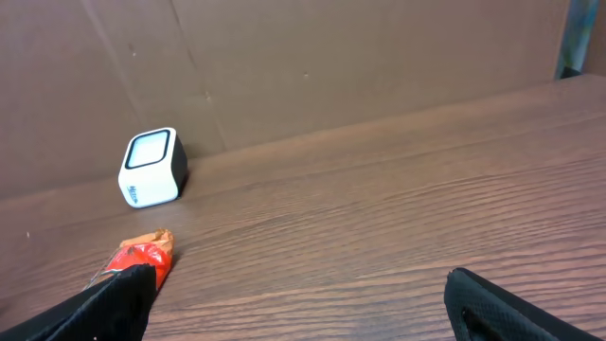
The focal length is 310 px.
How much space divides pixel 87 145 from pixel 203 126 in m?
0.250

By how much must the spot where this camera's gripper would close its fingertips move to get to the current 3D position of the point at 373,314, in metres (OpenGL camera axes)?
(0.063, -0.091, -0.169)

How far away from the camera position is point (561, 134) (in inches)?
17.27

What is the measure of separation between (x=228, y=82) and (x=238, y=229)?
12.11 inches

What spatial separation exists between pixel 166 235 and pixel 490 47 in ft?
2.089

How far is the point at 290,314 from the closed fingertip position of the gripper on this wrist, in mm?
211

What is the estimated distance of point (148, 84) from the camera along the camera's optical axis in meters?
0.582

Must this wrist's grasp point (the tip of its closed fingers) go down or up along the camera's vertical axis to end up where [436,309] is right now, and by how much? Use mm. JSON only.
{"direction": "down", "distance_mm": 83}

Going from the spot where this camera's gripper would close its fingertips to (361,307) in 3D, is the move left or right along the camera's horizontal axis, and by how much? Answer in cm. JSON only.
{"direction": "right", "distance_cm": 5.4}

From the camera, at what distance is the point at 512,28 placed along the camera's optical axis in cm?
55.7

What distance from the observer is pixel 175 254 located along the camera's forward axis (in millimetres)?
390

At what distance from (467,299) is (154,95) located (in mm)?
632

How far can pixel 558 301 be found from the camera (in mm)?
241

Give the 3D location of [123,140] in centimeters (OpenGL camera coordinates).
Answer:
(-36.8, 5.9, -63.5)

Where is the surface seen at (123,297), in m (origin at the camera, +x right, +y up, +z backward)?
(-0.046, -0.033, -0.079)

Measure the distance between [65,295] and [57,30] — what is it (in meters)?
0.450

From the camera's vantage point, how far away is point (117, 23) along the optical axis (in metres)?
0.529

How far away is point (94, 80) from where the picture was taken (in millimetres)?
575

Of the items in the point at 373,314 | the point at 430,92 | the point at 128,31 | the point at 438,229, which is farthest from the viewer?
the point at 430,92

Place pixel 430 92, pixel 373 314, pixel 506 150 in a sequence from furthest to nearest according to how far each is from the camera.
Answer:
pixel 430 92 > pixel 506 150 > pixel 373 314

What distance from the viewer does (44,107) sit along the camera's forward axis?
59.6 cm

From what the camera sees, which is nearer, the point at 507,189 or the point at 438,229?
the point at 438,229

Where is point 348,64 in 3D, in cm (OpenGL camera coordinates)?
(9.1, 19.6, -57.7)

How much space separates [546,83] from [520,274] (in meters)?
0.513

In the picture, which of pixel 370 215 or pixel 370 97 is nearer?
pixel 370 215

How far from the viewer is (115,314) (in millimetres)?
76
